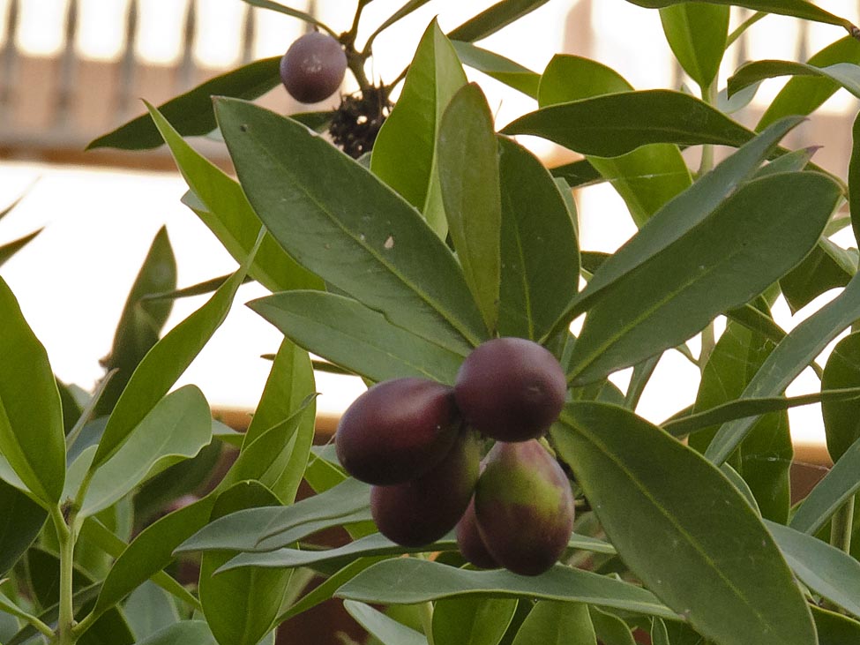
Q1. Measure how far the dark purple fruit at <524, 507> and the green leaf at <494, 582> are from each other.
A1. Somewhere around 6.0 cm.

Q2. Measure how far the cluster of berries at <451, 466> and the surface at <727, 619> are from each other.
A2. Somewhere around 6.2 cm.

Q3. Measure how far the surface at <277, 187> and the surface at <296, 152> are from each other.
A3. Somewhere around 0.8 cm.

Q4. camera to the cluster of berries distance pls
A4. I'd say 37.0 cm.

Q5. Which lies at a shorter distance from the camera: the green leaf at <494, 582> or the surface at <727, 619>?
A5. The surface at <727, 619> is nearer the lens.

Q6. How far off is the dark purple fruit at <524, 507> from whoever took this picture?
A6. That's 36.7 cm.

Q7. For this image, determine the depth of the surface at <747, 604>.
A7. About 34.9 cm.

